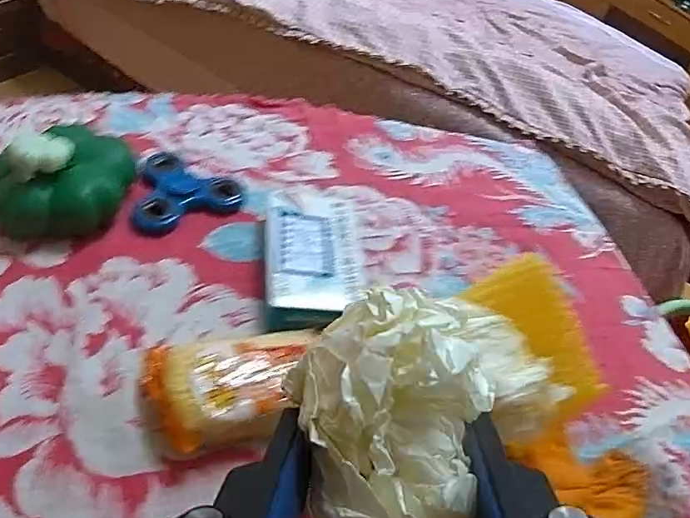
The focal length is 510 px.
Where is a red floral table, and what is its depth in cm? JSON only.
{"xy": [9, 342], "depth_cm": 18.4}
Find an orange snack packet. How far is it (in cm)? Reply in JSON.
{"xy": [209, 392], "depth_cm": 18.3}
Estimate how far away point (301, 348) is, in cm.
21.5
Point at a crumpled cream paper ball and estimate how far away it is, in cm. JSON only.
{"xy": [400, 409], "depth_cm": 9.9}
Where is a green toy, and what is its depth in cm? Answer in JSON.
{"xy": [59, 180], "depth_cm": 22.5}
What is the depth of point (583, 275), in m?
0.362
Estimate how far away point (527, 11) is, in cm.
145.9
